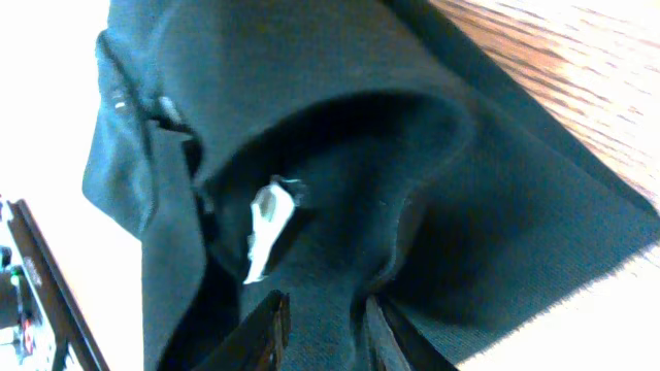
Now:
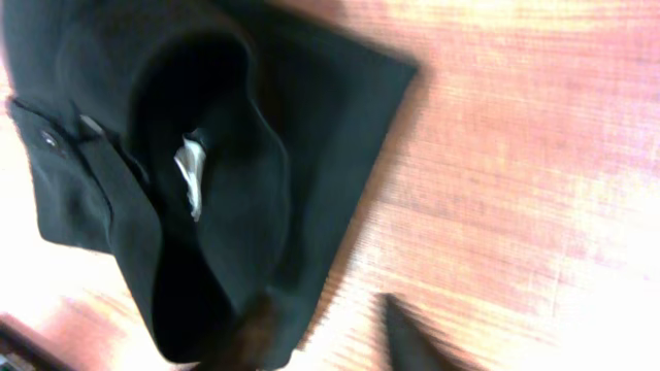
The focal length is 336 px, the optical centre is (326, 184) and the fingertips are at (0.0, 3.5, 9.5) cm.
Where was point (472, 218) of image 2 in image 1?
out of view
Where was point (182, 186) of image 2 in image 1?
[247, 225]
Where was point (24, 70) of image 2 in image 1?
[123, 9]
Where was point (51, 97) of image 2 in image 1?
[139, 56]
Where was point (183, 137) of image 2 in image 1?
[271, 178]
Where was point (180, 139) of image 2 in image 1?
[268, 178]
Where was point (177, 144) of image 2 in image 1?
[261, 182]
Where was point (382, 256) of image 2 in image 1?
out of view
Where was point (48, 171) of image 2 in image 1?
[111, 128]
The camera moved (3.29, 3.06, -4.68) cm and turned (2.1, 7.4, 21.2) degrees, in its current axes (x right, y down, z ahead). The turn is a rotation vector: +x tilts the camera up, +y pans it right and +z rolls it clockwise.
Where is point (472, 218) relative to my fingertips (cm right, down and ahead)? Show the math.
Match in image 1: out of view, so can't triangulate
Depth by eye ≈ 15.0 cm
Right of the camera = (x − centre x) × depth ÷ focal length = (472 − 326) × 15.0 ÷ 336 = 6.5 cm
Down from the camera = (y − centre y) × depth ÷ focal length = (218 − 184) × 15.0 ÷ 336 = 1.5 cm
Offset = (right, down, depth) − fingertips = (6.5, 1.5, 15.0) − (0.0, 3.5, 9.5) = (6.5, -2.0, 5.5) cm
Between the fingers? no
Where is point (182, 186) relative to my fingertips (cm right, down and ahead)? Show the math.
Match in image 1: (247, 225)
Lens distortion: small
Without the rotation = (247, 225) rotated by (-2.1, -7.4, -21.2) degrees = (224, 274)
Disparity in y = 274 − 186 = 88 px
Pixels from centre = 274 − 184 = 90 px
Depth = (focal length × move down − pixels from centre × move ahead) ÷ disparity = (336 × 3.06 − 90 × (-4.68)) ÷ 88 = (1028.16 − (-421.2)) ÷ 88 = 1449.36 ÷ 88 = 16.5 cm
Right of the camera = (x − centre x) × depth ÷ focal length = (182 − 326) × 16.5 ÷ 336 = -7.1 cm
Down from the camera = (y − centre y) × depth ÷ focal length = (186 − 184) × 16.5 ÷ 336 = 0.1 cm
Offset = (right, down, depth) − fingertips = (-7.1, 0.1, 16.5) − (0.0, 3.5, 9.5) = (-7.1, -3.4, 7.0) cm
Between the fingers? no
